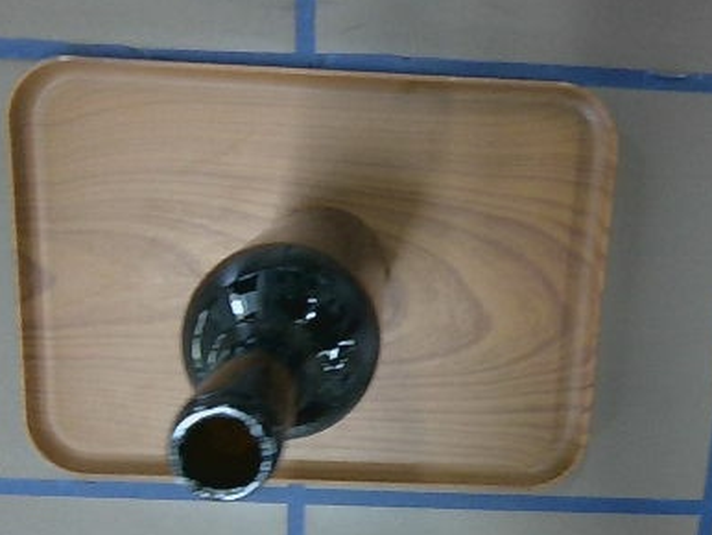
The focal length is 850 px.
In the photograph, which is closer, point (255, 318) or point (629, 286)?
point (255, 318)

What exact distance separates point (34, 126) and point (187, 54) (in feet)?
0.285

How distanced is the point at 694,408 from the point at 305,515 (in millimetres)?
233

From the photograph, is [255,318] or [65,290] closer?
[255,318]

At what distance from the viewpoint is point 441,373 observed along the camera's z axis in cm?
47.1

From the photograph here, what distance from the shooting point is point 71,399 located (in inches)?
19.17

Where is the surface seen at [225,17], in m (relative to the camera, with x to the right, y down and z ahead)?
(-0.064, -0.125, 0.446)

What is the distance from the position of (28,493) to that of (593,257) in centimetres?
34.5

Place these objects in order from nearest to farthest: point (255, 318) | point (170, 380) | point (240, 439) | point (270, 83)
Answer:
point (240, 439) < point (255, 318) < point (270, 83) < point (170, 380)

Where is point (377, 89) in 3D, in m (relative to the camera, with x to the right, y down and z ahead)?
(0.011, -0.091, 0.446)

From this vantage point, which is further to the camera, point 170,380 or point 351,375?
point 170,380

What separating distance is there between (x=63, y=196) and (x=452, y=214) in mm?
203

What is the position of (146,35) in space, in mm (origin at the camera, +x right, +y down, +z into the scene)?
(-104, -116, 450)

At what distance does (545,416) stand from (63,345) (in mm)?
268

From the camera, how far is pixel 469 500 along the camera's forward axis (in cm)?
48.6

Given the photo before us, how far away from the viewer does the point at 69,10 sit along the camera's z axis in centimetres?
45.0

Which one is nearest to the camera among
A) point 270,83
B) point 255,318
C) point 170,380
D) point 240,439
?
point 240,439

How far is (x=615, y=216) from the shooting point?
45.1cm

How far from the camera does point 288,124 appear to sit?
45.2 centimetres

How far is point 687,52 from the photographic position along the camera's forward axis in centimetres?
43.3

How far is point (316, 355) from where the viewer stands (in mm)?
291

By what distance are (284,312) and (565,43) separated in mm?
234

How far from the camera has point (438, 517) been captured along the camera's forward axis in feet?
1.606
